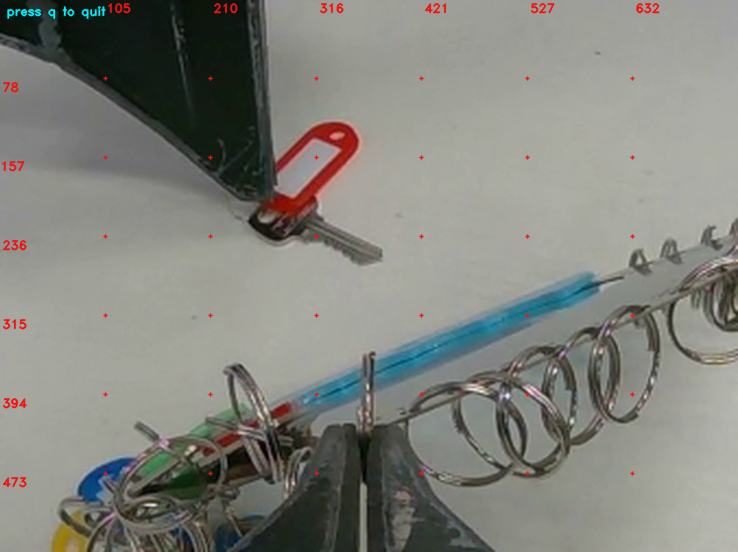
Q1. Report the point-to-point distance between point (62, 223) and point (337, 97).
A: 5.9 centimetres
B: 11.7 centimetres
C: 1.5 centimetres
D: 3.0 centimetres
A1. B

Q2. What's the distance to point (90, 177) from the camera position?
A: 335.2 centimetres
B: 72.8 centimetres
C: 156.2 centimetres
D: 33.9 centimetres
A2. D

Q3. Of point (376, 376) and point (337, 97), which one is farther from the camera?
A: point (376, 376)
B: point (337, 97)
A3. B

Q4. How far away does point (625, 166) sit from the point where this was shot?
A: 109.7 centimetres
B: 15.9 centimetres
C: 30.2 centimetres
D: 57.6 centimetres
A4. C

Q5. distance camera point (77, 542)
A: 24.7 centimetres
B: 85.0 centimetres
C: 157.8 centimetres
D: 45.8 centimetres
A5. A

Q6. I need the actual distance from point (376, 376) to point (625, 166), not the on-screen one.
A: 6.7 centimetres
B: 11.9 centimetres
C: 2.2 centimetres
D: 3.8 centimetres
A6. B

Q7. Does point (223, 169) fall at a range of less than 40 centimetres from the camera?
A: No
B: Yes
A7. B

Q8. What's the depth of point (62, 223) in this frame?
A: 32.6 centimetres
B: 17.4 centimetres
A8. A

